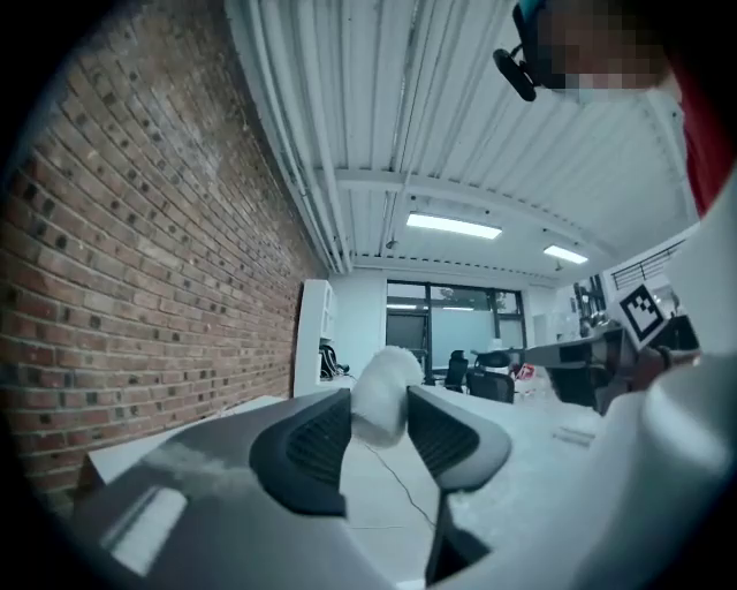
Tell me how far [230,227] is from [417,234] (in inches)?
95.00

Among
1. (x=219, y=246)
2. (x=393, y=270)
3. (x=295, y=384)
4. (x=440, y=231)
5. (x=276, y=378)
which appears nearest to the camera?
(x=219, y=246)

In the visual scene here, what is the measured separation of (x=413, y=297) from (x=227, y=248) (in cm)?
320.1

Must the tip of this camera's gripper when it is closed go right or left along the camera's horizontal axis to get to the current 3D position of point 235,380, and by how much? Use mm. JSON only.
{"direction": "left", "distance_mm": 852}

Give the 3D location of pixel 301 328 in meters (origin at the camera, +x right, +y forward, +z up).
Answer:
(-0.757, 1.769, -0.318)

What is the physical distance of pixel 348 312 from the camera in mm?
3143

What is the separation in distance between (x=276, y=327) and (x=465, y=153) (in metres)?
2.383

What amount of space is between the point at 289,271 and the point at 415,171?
163.6cm

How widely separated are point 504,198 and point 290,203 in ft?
7.663

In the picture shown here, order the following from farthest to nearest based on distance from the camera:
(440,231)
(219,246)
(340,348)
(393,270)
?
(393,270), (340,348), (440,231), (219,246)

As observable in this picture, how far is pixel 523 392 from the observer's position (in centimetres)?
249.0

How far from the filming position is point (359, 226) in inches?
98.25

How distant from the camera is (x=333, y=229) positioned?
2163 millimetres

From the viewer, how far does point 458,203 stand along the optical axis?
6.003 ft

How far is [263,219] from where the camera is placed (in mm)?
1088

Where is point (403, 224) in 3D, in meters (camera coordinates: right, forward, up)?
(0.456, 2.356, 1.082)

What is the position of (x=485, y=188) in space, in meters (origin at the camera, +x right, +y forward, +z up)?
(1.278, 1.555, 1.253)

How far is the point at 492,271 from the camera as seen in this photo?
3.383 meters

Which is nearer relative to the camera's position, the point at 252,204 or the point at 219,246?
the point at 219,246

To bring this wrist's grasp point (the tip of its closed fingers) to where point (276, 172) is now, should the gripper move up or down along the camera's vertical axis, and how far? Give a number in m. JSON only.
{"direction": "up", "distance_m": 1.101}

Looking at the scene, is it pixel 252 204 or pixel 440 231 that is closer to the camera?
pixel 252 204

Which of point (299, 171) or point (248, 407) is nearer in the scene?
point (248, 407)

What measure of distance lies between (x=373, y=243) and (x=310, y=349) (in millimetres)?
2052

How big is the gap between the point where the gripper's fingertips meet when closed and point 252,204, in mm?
1340

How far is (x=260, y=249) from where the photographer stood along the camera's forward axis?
3.663ft

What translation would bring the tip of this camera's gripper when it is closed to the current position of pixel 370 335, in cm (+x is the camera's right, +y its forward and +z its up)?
(-3.7, 296.1, -60.5)

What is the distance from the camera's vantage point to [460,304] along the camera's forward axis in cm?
351.6
